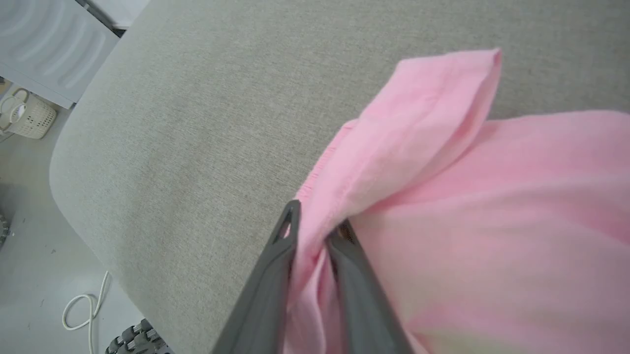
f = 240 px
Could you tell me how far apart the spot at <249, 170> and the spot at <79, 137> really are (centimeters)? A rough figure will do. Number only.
31
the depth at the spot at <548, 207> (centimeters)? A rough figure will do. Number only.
11
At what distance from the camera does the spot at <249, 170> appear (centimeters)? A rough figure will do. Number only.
18
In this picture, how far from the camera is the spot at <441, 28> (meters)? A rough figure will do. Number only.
0.17
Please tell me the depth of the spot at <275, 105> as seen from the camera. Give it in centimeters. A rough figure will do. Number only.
19
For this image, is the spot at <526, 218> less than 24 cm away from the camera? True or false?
True
